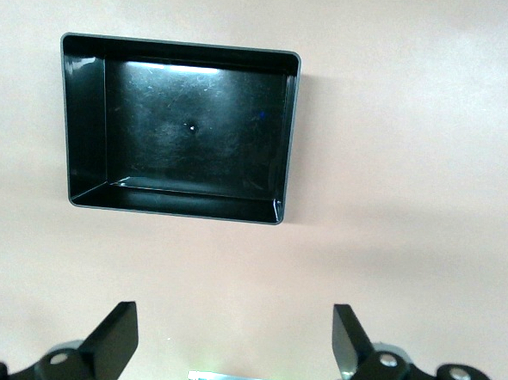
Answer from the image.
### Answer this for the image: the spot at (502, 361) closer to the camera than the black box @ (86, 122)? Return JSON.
{"value": false}

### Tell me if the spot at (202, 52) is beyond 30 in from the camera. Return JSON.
{"value": false}

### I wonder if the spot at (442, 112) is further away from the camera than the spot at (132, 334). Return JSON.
{"value": true}

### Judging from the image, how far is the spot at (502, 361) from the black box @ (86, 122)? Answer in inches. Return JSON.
{"value_in": 34.5}

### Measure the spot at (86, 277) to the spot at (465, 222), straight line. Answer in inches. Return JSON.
{"value_in": 27.6}

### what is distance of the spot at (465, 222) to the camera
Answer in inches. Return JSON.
{"value_in": 22.8}

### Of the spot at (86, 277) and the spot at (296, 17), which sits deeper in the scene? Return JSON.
{"value": "spot at (86, 277)"}

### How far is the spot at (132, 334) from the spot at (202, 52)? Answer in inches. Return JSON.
{"value_in": 16.3}

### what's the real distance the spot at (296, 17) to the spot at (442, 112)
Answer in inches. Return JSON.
{"value_in": 11.1}

